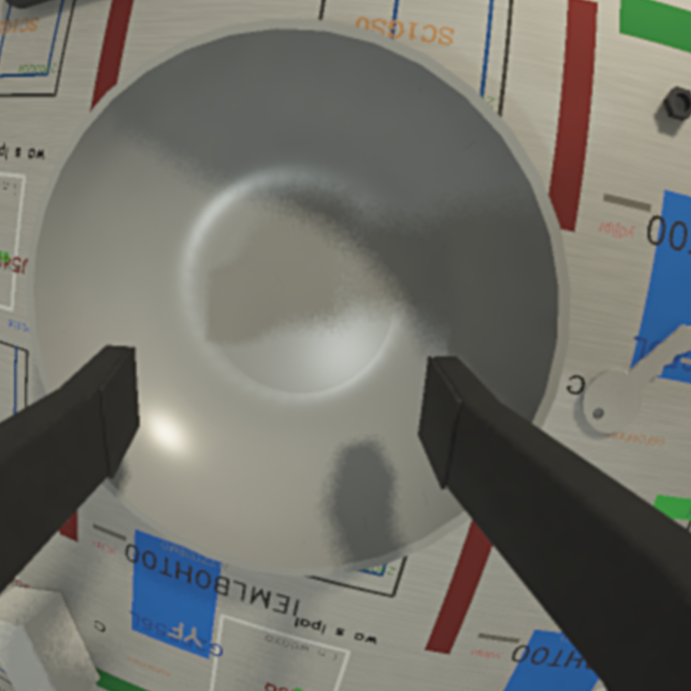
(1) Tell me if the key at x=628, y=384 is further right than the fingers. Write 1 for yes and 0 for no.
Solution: 1
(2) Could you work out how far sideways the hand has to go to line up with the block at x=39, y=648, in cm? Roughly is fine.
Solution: left 11
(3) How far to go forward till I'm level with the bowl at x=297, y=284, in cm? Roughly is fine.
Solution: 5
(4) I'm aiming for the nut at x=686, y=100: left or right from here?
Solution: right
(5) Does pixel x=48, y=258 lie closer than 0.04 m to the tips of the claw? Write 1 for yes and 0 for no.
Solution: 0
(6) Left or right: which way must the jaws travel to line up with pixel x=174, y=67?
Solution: left
